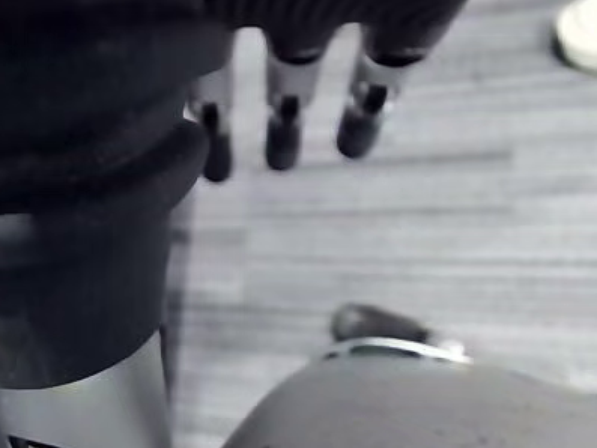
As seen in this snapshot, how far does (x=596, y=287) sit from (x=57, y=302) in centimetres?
57.8

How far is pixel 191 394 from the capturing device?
1.910 feet

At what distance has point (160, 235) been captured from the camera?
64mm

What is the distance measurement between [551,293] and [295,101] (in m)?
0.475

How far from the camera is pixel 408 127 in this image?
59.1cm

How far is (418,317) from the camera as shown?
0.545 metres

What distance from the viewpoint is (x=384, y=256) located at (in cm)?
56.7

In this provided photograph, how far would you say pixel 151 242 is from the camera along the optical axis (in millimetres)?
62

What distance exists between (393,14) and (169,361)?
58.9 centimetres

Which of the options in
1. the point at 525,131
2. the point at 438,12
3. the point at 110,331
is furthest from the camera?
the point at 525,131

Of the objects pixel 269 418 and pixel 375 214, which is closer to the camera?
pixel 269 418

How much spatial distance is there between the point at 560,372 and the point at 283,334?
296 millimetres

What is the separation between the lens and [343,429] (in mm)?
95

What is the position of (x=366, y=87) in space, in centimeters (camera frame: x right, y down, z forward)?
(2.1, -4.3, 14.5)

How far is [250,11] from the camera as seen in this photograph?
0.092 m

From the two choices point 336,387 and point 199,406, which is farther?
point 199,406

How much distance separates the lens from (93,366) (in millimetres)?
63

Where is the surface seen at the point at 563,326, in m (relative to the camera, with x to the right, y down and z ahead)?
(0.276, 0.108, 0.517)

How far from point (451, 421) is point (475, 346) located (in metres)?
0.462

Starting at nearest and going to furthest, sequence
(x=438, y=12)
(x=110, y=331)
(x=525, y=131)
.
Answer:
1. (x=110, y=331)
2. (x=438, y=12)
3. (x=525, y=131)

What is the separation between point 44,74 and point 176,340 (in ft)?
1.979

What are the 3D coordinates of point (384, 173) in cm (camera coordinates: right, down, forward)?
(10.6, -6.4, 58.7)

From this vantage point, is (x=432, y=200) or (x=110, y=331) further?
(x=432, y=200)
